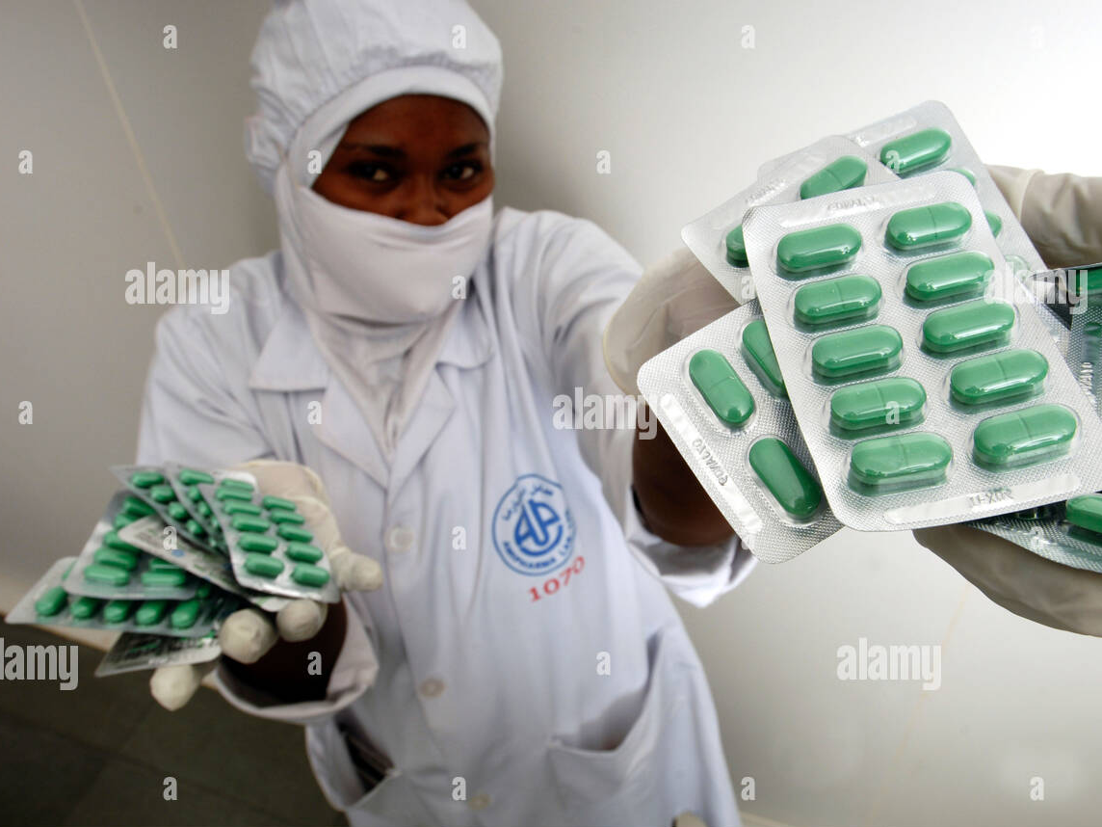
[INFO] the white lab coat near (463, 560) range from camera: 66.8 centimeters
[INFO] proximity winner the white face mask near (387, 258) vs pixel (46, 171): the white face mask near (387, 258)
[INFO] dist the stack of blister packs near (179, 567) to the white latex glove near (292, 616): 7.7 centimeters
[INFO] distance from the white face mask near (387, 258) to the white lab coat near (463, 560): 23.5 centimeters
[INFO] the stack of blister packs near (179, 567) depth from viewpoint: 53.4 centimeters
